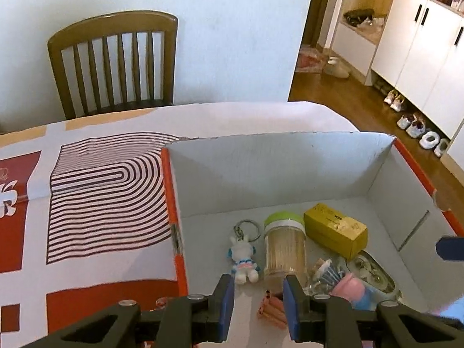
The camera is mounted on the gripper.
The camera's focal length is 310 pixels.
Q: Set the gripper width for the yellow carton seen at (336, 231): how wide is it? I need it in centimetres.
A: approx. 4.3 cm
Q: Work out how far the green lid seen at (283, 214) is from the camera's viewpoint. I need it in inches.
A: approx. 13.1 in
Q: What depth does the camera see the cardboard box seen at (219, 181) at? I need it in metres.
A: approx. 0.340 m
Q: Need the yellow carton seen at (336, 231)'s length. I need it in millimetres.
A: approx. 80 mm
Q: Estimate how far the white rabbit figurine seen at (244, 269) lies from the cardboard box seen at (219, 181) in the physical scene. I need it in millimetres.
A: approx. 100 mm
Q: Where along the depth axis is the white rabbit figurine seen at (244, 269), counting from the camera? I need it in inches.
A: approx. 12.5 in
